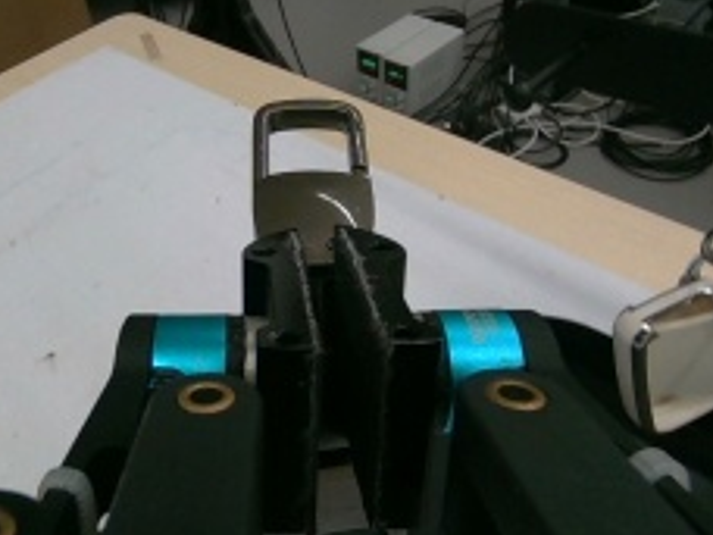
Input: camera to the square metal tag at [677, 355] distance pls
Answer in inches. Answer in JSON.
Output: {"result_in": 9.6}
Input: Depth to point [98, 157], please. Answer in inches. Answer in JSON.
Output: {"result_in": 19.4}
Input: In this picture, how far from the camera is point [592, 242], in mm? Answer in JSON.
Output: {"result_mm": 442}
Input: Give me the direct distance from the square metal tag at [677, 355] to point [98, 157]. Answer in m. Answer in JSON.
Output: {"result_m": 0.407}
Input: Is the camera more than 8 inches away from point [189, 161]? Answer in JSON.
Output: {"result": true}
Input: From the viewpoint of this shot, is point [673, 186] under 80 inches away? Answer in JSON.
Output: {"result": true}
